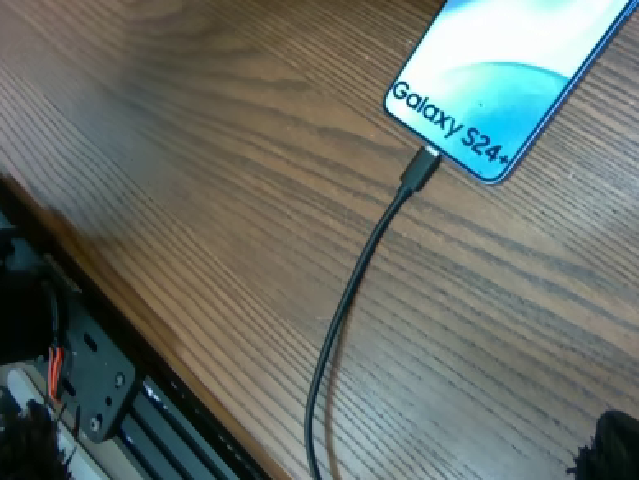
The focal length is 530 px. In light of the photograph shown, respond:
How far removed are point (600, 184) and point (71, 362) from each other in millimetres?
342

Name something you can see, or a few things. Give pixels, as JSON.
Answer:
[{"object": "cable", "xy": [335, 318]}]

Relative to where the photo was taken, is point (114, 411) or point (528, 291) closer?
point (528, 291)

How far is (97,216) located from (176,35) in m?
0.143

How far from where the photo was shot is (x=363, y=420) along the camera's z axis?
0.950ft

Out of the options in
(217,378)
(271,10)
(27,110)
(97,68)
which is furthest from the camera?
(27,110)

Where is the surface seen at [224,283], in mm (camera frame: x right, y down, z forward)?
(-60, 27, 338)

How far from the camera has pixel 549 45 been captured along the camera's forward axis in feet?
0.763

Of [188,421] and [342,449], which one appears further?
[188,421]

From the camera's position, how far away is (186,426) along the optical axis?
0.329m

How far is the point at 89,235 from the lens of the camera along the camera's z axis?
0.402m

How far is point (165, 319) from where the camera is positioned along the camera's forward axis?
1.194ft

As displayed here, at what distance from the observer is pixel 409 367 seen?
276 millimetres

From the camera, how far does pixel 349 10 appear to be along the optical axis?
0.290 meters

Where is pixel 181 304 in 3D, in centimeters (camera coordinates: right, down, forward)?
(-9.1, 4.3, 35.6)

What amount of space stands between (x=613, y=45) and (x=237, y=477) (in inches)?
11.61

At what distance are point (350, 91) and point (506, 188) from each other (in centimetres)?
10.0

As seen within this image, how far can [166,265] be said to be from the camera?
0.362 m
